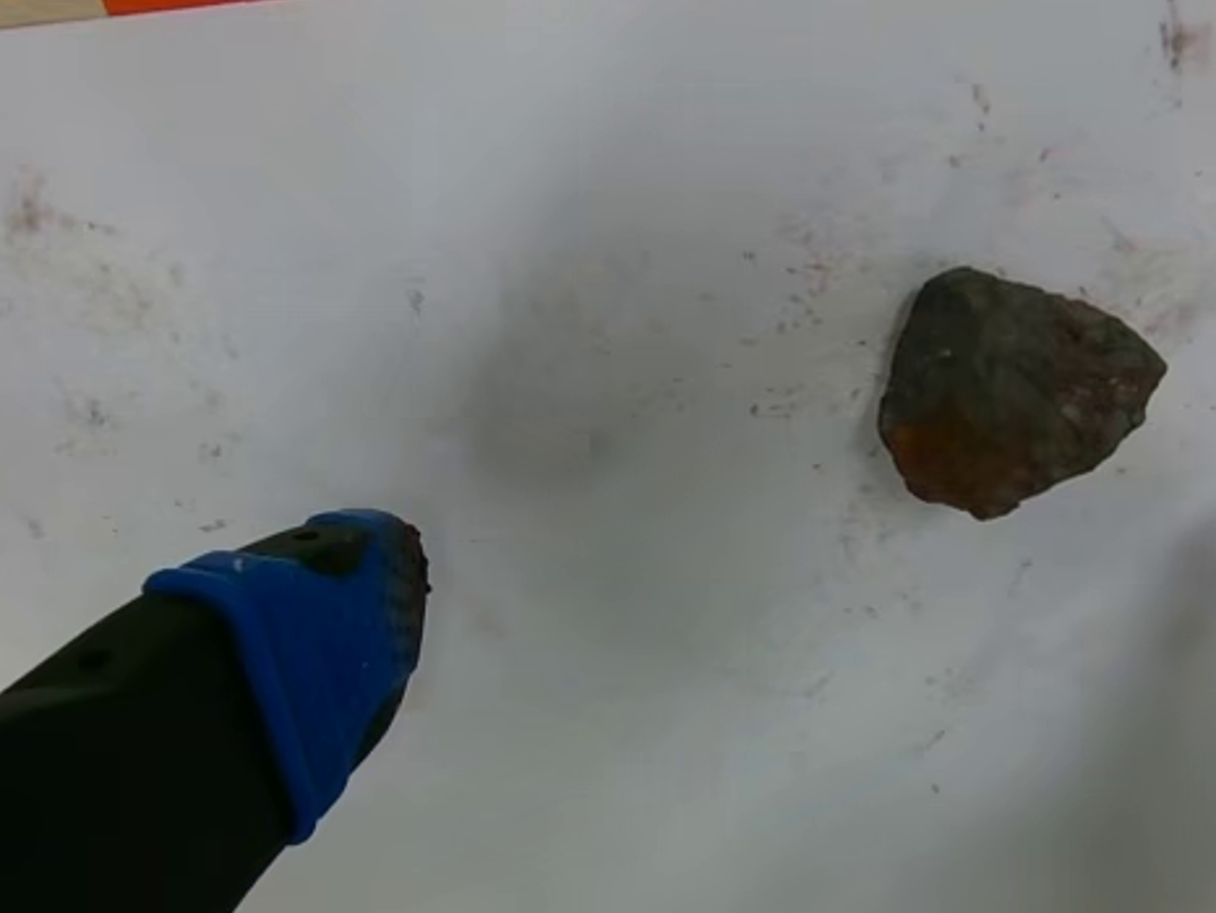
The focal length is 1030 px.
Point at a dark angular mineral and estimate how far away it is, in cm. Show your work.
Position in the image: (1008, 392)
Edges: (888, 362), (1123, 440)
Apparent size = √((1123 − 888)² + (440 − 362)²) = 248 px
Physical size ≈ 2.6 cm
Depth = focal length × physical size ÷ apparent size = 1030 × 2.6 ÷ 248 = 10.8 cm
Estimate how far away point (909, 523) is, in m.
0.13
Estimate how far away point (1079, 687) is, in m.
0.14
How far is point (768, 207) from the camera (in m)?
0.11
